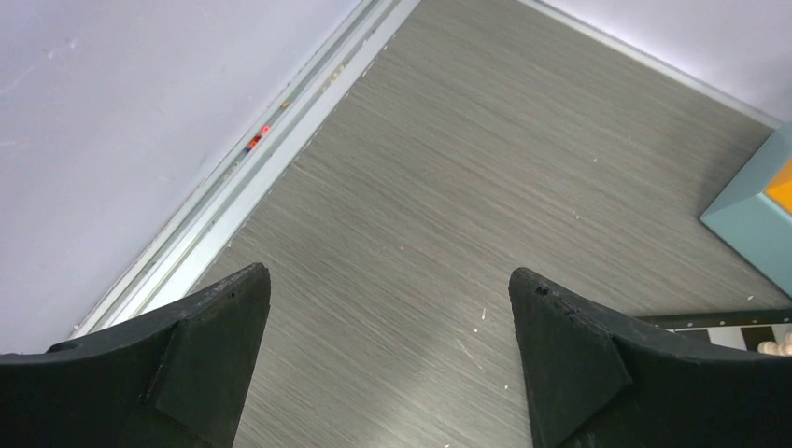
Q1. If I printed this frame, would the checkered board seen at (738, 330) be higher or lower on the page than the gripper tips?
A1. Lower

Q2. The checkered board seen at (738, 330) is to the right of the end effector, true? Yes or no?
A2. Yes

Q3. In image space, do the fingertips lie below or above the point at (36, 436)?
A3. Above

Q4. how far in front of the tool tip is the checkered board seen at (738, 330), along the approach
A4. 0.082 m

